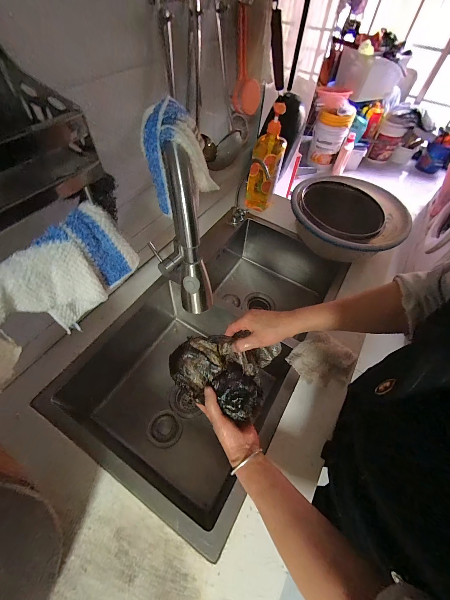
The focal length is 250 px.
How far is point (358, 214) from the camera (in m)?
0.708
